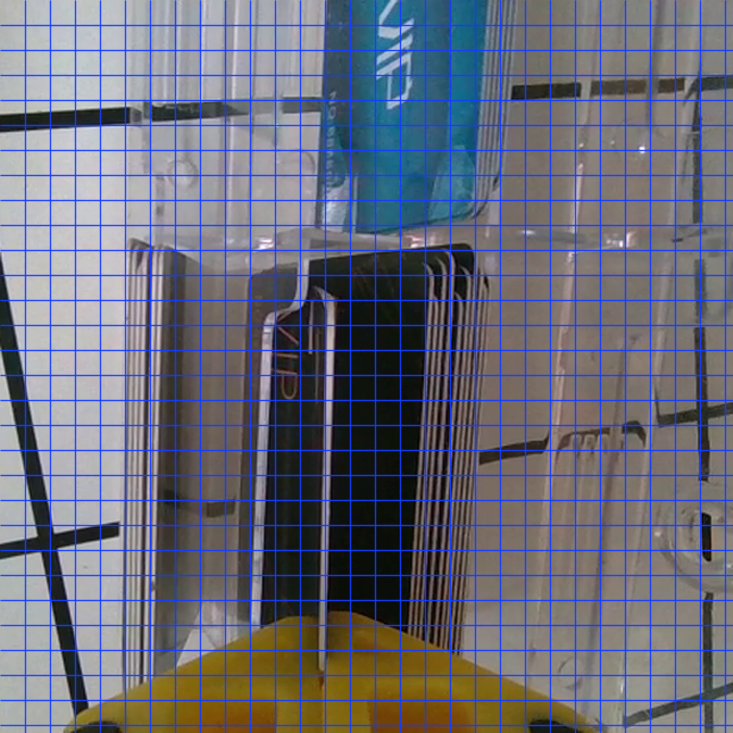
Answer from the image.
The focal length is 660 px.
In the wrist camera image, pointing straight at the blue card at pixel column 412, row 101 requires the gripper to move up.
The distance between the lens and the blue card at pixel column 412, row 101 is 0.114 meters.
